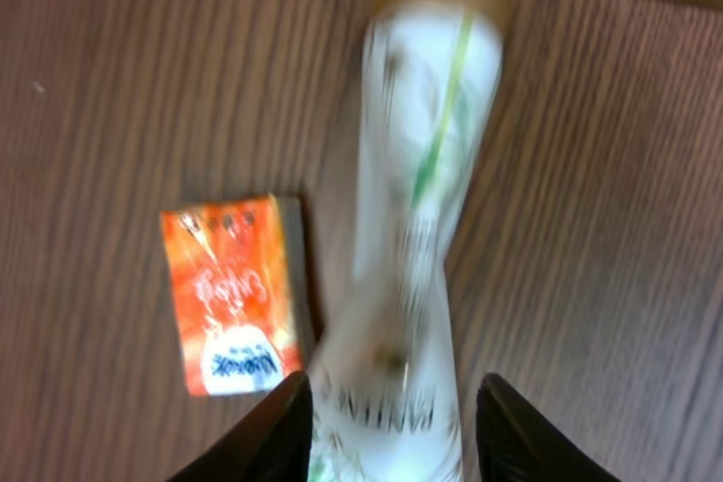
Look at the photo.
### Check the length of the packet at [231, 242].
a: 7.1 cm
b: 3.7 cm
a

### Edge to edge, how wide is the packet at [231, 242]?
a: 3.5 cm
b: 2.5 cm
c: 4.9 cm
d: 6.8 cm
c

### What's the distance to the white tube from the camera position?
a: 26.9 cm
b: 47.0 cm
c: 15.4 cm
c

